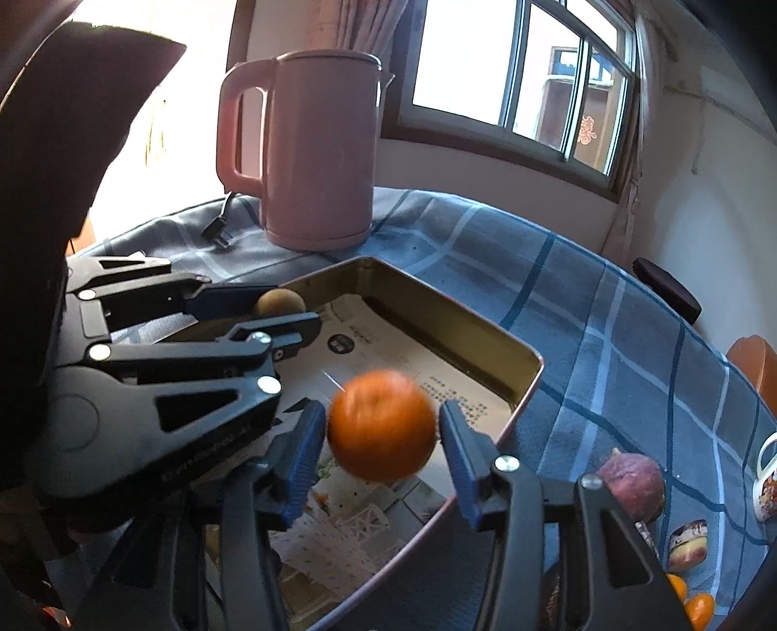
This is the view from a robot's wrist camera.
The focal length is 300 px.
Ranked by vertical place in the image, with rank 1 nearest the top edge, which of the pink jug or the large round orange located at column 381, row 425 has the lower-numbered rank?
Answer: the pink jug
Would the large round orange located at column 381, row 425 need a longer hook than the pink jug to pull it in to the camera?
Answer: no
